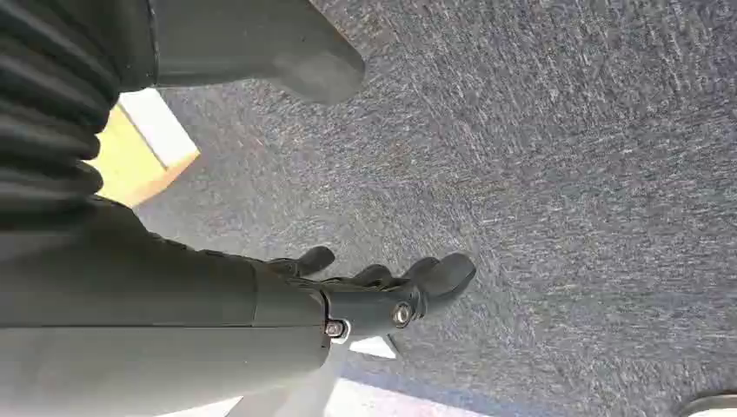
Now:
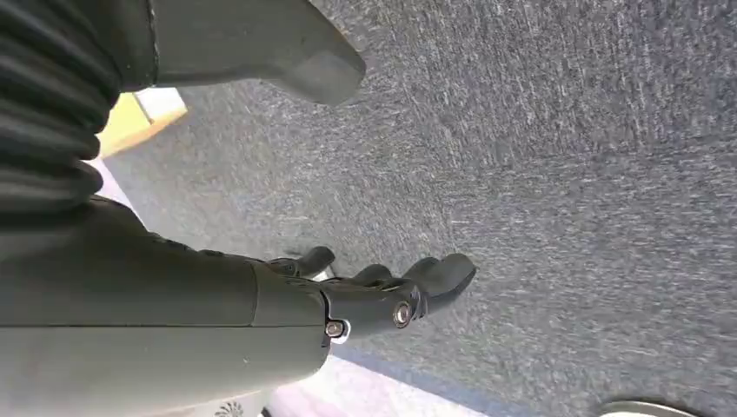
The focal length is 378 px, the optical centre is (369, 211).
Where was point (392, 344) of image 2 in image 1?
[435, 365]
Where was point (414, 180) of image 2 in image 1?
[437, 184]
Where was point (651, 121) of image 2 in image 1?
[692, 72]
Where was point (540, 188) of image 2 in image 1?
[575, 168]
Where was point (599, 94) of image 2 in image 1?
[627, 54]
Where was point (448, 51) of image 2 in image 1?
[456, 42]
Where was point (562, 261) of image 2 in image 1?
[612, 245]
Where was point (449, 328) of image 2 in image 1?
[496, 339]
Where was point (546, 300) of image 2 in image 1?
[600, 291]
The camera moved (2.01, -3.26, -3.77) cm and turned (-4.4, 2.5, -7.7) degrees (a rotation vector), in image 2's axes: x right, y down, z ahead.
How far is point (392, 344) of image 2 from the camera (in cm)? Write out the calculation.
In image 1: (435, 365)
Lens distortion: small
With the camera's turn undone = (435, 365) rotated by (4.4, -2.5, 7.7) degrees = (398, 338)
Disparity in x = 398 - 392 = 6 px, too small to triangulate
Depth by eye: about 132.2 cm
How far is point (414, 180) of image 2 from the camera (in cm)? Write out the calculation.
In image 1: (437, 184)
Lens distortion: small
With the camera's turn undone = (437, 184) rotated by (4.4, -2.5, 7.7) degrees = (426, 163)
Disparity in y = 163 - 180 = -17 px
Pixels from centre = 163 - 211 = -48 px
Depth = (focal length * move down - pixels from centre * move ahead) / disparity = (378 * (-3.26) - (-48) * (-3.77)) / (-17) = (-1232.28 - 180.96) / (-17) = -1413.24 / (-17) = 83.1 cm
